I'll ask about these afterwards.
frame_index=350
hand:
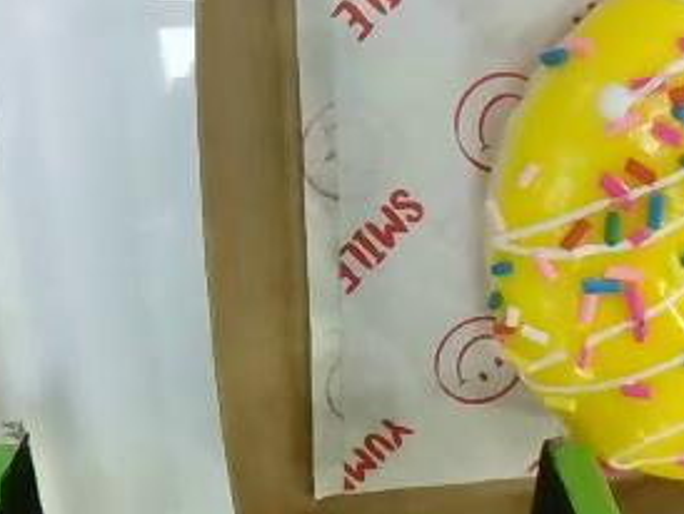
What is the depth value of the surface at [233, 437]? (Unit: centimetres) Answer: 13.6 cm
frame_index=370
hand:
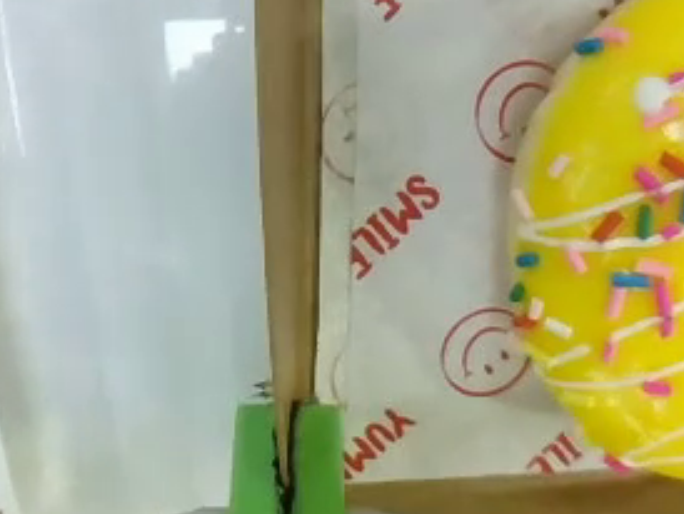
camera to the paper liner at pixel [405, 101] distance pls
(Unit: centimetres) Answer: 14.9 cm
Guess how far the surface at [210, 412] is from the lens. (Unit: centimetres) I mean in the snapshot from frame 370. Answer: 16.7 cm
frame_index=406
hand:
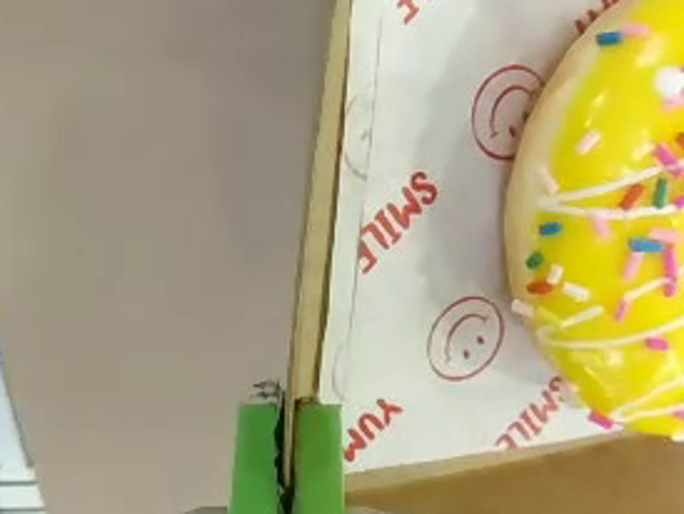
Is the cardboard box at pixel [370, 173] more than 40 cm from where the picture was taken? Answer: No
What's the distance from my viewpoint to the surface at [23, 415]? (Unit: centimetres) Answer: 52.2 cm
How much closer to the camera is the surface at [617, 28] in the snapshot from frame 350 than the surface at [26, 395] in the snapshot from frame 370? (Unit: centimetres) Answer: 3.2 cm
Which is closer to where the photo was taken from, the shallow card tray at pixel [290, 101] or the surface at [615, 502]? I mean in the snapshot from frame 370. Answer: The shallow card tray at pixel [290, 101]
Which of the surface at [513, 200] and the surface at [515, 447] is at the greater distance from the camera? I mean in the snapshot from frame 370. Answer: The surface at [515, 447]
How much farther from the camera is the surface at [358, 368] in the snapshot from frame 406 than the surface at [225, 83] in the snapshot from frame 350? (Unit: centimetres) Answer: 6.1 cm
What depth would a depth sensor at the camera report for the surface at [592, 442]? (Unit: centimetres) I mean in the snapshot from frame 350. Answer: 14.6 cm
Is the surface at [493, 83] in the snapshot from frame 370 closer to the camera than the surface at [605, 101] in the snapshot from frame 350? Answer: No
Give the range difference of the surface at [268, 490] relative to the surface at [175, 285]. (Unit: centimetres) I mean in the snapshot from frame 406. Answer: -36.6 cm
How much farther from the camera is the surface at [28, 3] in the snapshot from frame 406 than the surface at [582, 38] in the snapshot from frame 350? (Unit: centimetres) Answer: 29.5 cm
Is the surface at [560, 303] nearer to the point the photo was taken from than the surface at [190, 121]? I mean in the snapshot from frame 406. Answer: Yes
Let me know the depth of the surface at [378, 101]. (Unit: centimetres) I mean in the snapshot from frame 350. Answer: 14.9 cm
